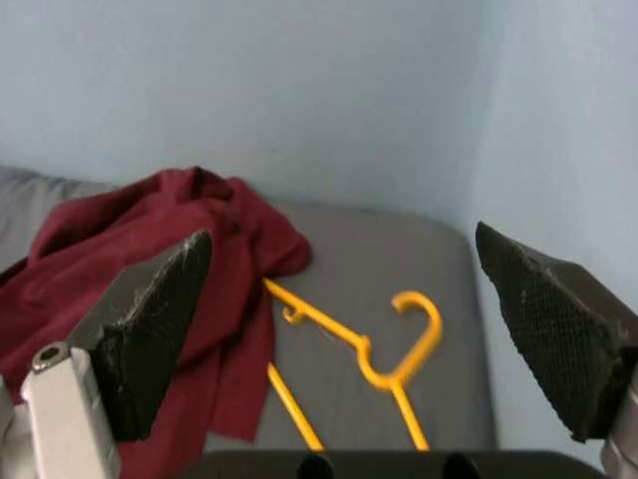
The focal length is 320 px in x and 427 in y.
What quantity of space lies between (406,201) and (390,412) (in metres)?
0.30

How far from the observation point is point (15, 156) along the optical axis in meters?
0.78

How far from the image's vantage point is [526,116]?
344mm

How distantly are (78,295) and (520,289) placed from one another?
18.59 inches

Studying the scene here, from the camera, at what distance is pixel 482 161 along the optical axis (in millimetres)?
465

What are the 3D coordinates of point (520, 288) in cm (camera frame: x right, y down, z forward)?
(6.3, 1.1, 9.9)

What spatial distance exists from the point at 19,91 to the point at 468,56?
2.840ft

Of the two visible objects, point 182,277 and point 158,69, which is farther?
point 158,69

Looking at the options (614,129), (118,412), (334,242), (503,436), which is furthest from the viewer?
(334,242)

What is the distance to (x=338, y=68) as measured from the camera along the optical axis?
1.613 feet

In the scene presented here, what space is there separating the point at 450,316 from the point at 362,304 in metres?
0.12

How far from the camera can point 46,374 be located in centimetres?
6.5

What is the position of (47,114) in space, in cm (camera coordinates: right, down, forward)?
(-57.6, -20.4, 69.0)

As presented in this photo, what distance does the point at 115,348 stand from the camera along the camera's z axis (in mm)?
72

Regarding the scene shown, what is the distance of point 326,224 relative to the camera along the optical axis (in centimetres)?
55.4

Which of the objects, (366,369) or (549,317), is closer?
(549,317)

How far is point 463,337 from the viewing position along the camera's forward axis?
40.6 centimetres

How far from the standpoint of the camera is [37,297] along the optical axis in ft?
1.32

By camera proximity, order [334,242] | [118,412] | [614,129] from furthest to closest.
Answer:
[334,242], [614,129], [118,412]

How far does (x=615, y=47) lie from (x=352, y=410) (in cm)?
33.4

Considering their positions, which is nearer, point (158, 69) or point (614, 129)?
point (614, 129)

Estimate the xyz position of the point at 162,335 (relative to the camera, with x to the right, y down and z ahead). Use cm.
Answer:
(-4.2, 1.9, 8.9)

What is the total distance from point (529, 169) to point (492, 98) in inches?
5.42
